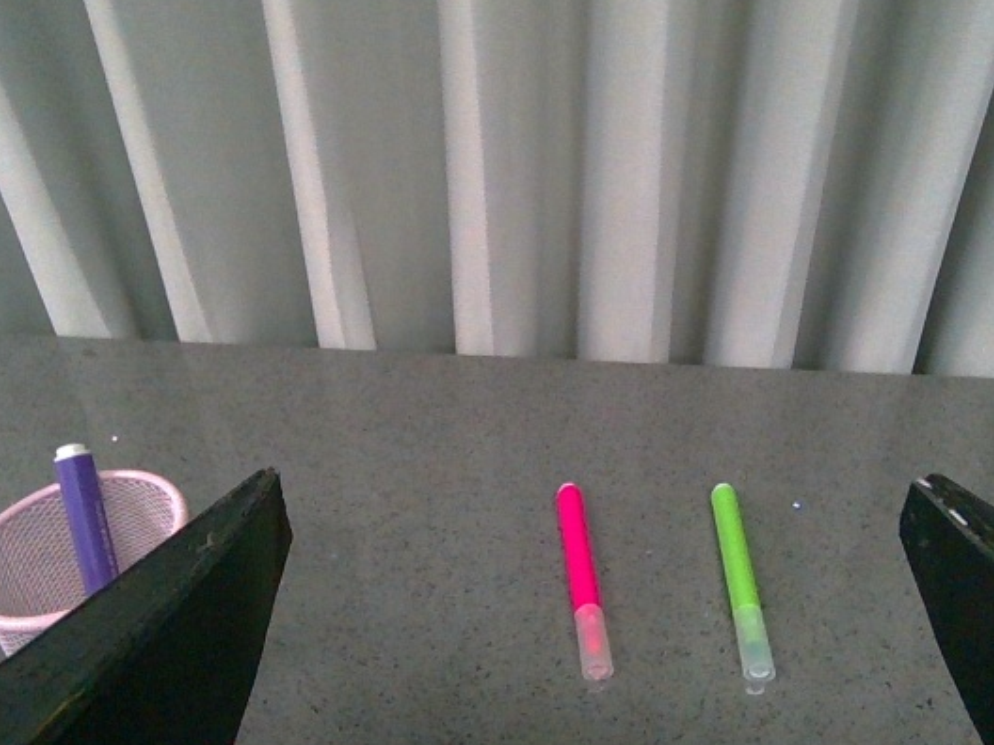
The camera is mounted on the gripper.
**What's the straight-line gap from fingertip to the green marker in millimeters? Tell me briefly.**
Around 360 millimeters, I'd say.

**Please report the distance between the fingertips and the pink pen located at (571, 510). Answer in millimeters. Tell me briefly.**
The gap is 378 millimeters.

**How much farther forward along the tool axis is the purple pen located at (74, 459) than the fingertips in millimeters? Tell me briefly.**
Looks like 190 millimeters.

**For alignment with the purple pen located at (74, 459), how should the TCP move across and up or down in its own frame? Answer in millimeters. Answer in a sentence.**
It's 215 millimeters left and 155 millimeters down in the gripper's frame.

